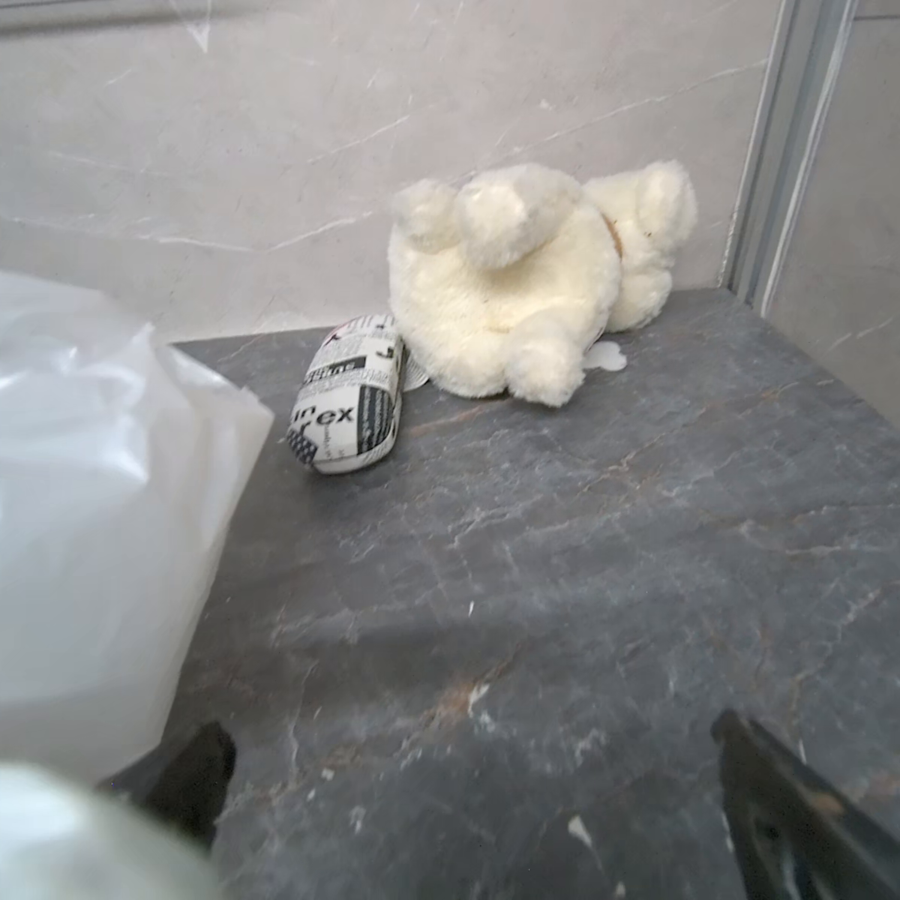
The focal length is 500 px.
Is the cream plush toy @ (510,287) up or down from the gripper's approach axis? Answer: up
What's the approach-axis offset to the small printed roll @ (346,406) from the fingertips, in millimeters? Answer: 201mm
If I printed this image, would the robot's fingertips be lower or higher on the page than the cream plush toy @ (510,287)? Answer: lower
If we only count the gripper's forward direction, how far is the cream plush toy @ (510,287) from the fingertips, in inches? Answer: 10.1in
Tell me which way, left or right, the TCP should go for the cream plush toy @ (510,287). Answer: right
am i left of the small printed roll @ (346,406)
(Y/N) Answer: N
